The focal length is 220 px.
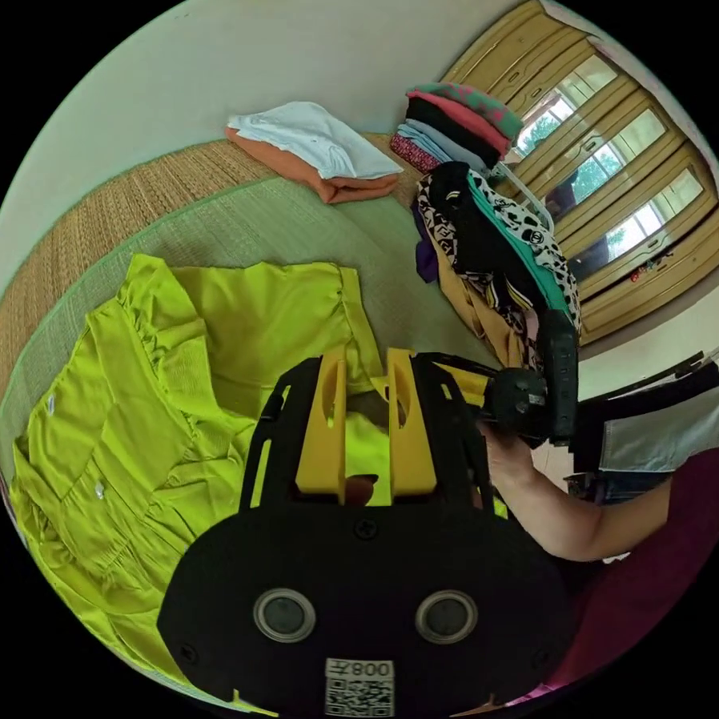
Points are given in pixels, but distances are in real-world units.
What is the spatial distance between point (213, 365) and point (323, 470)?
233mm

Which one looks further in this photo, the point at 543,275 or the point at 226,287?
the point at 543,275

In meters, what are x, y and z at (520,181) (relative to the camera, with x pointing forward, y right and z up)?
(0.719, 0.783, 0.880)

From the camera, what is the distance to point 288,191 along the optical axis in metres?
0.386

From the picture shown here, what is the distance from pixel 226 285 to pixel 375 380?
25.0 centimetres

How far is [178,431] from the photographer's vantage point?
197mm

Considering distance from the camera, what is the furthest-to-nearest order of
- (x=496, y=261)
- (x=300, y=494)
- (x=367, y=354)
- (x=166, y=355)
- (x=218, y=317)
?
1. (x=496, y=261)
2. (x=367, y=354)
3. (x=218, y=317)
4. (x=166, y=355)
5. (x=300, y=494)

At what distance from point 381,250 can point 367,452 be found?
37.5 centimetres

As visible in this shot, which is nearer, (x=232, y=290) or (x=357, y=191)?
(x=232, y=290)

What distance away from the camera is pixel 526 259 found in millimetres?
367

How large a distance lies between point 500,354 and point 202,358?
0.527 m

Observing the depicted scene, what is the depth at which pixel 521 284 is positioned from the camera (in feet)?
1.248

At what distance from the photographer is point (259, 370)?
25.8 centimetres

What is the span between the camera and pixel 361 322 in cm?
33.5

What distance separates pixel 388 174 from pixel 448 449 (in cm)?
65.0

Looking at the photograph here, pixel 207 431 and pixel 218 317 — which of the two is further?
pixel 218 317

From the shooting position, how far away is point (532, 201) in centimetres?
75.0

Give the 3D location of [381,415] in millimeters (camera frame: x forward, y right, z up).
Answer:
(313, 31, -79)

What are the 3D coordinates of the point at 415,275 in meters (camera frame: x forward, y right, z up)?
(0.439, 0.114, 0.174)

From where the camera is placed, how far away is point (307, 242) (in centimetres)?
36.2

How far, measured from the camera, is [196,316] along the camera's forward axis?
0.787 feet

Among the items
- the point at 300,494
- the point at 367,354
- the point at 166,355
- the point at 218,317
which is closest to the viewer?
the point at 300,494

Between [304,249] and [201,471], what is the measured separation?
14.10 inches
